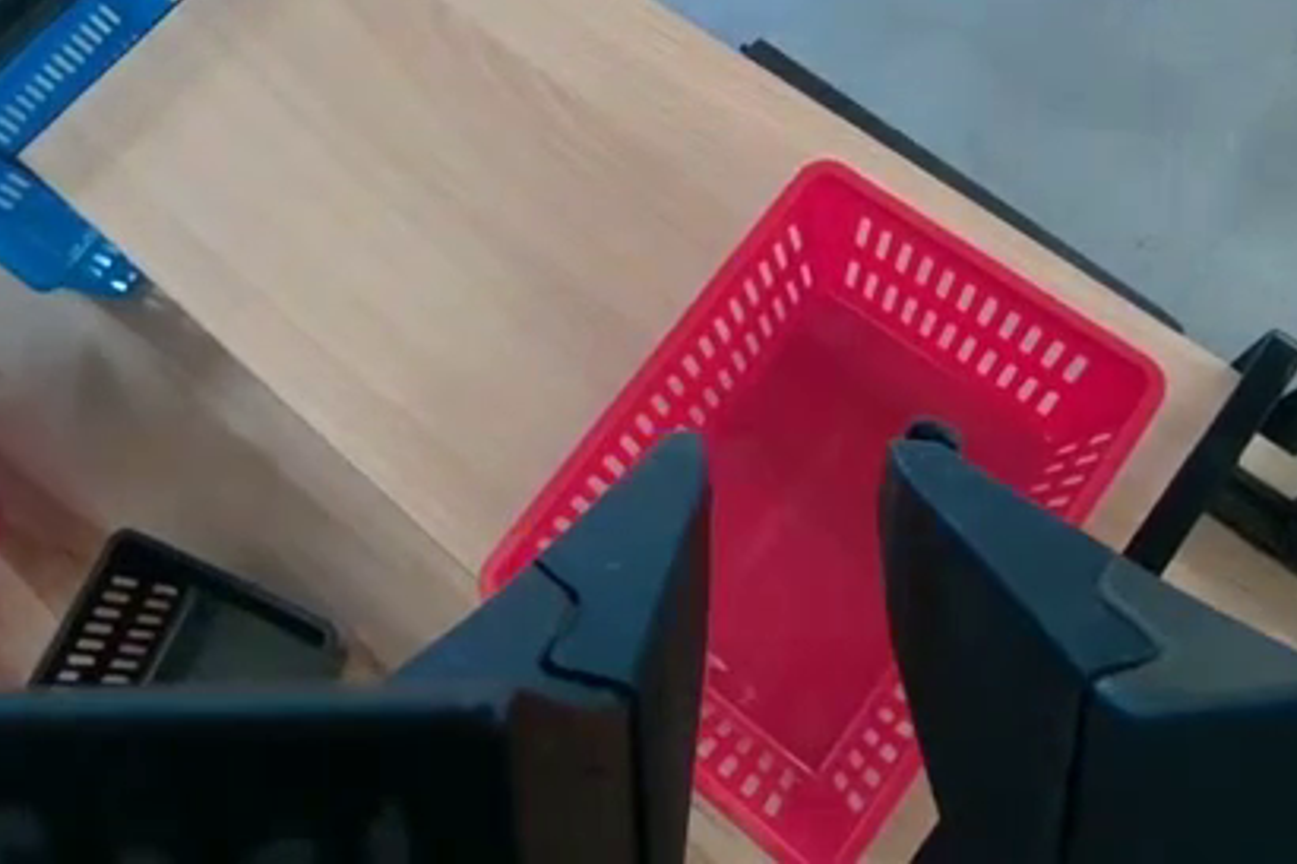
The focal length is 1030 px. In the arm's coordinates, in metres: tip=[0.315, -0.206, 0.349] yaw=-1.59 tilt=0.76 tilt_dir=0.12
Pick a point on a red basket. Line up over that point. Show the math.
Red basket: pixel (843, 485)
Where the gripper would land: (823, 634)
Offset right in the picture: about 0.007 m
Offset up in the picture: about 0.044 m
Picture right, in the arm's axes = (cos(yaw), sin(yaw)) = (cos(-1.59), sin(-1.59)) = (-0.019, -1.000)
Picture up, in the arm's axes = (-sin(yaw), cos(yaw)) = (1.000, -0.019)
Move = offset right * picture right + offset up * picture up = 0.007 * (-0.019, -1.000) + 0.044 * (1.000, -0.019) = (0.044, -0.008) m
Target = tip + move = (0.315, -0.206) + (0.044, -0.008) = (0.359, -0.214) m
Distance to move = sqrt(0.044^2 + (-0.008)^2) = 0.045 m
Lined up to begin with (within 0.02 m)? 0.045 >= 0.02, so no
